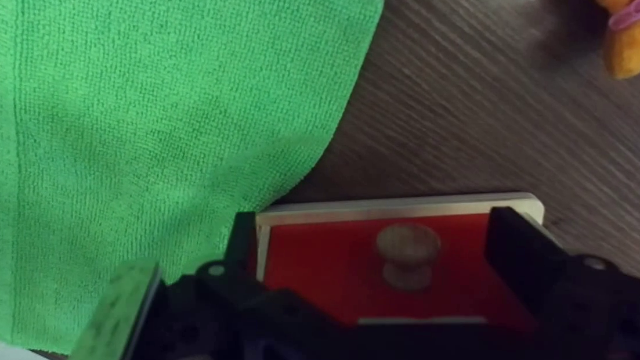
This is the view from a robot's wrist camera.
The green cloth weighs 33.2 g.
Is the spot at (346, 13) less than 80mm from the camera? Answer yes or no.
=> no
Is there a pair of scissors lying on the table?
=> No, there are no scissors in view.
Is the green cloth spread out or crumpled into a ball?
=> Spread out
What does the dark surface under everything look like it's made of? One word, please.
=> Wood
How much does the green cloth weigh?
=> The green cloth weighs 33.2 g.
